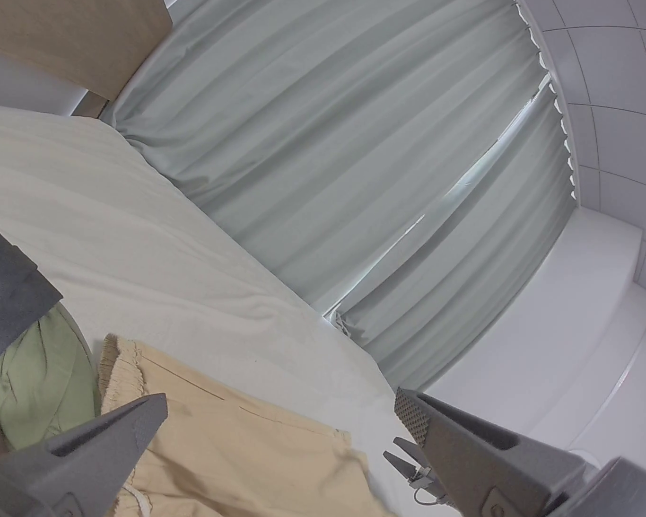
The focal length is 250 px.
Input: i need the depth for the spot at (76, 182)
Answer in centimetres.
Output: 29 cm.
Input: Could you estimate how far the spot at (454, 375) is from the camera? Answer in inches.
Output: 75 in.
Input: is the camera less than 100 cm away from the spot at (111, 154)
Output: Yes.
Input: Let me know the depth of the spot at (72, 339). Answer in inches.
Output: 5 in.
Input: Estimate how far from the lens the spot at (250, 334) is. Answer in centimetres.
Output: 48 cm.
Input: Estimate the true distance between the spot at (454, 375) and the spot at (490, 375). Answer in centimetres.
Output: 31 cm.
